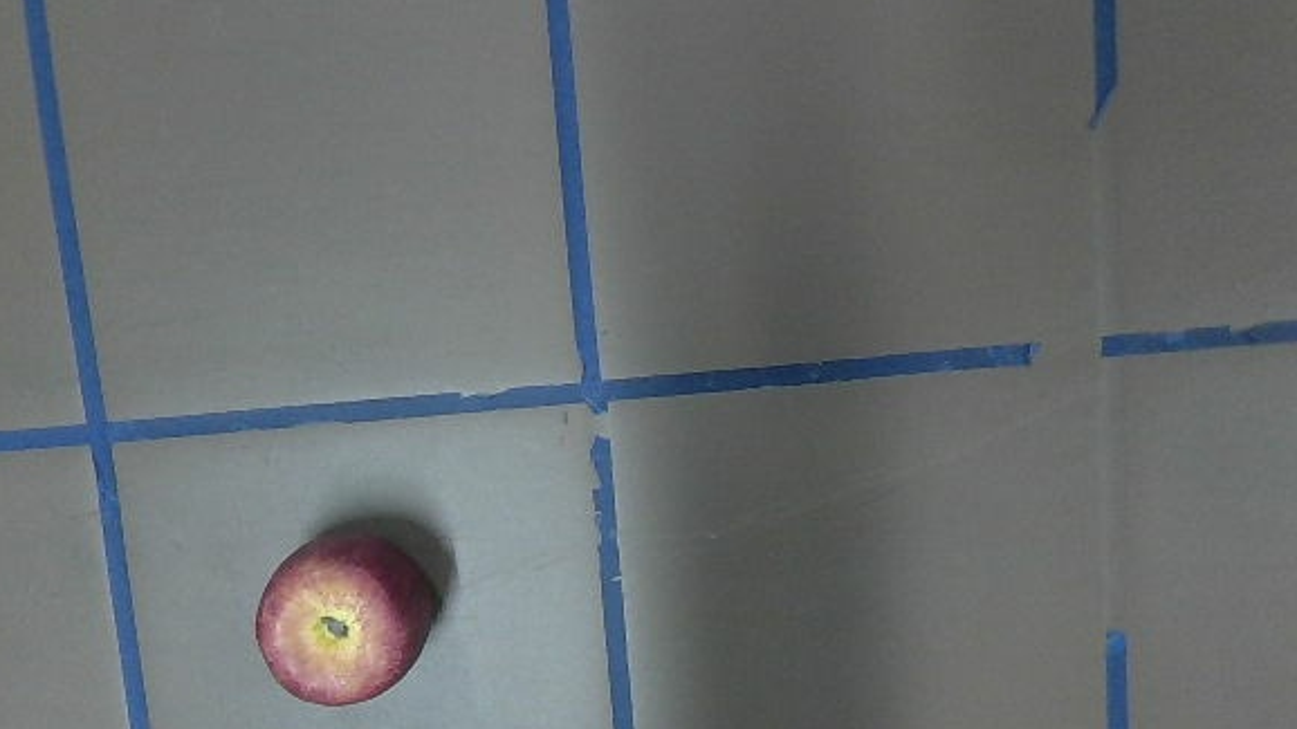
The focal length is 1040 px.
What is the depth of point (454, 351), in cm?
49.1
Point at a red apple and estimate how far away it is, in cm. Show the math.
Position in the image: (348, 606)
Edges: (279, 683), (407, 554)
Apparent size = sqrt((407 - 279)^2 + (683 - 554)^2) = 182 px
True size: about 7.8 cm
Depth = focal length * true size / apparent size = 1040 * 7.8 / 182 = 44.6 cm
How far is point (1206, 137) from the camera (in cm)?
46.8
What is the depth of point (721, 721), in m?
0.511
